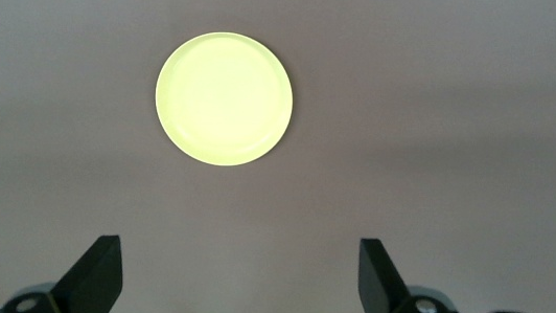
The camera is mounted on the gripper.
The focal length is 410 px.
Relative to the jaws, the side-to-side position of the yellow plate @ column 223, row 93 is 52 millimetres left.
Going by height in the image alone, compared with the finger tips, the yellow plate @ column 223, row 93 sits higher.
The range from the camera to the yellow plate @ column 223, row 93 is 559 millimetres.
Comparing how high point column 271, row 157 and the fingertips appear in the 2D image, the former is higher.
